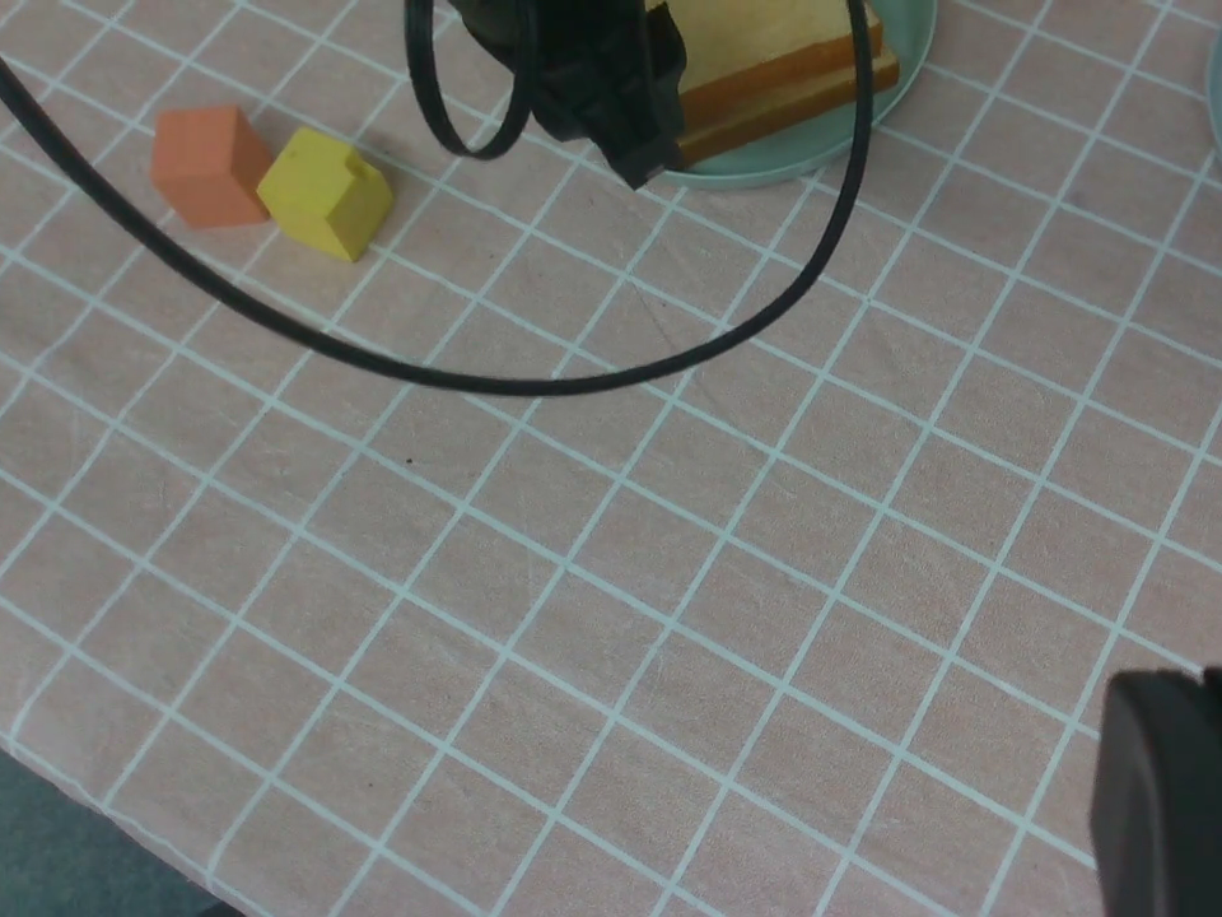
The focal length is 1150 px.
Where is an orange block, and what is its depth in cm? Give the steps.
Location: (211, 157)
Endpoints: (206, 108), (216, 227)
Apparent span = √((216 − 206)² + (227 − 108)²) = 119 px
True span ≈ 5.0 cm
Depth = focal length × true span / apparent span = 1150 × 5.0 / 119 = 48.3 cm
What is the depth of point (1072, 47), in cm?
52.8
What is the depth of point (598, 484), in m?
0.461
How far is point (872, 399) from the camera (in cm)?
46.9
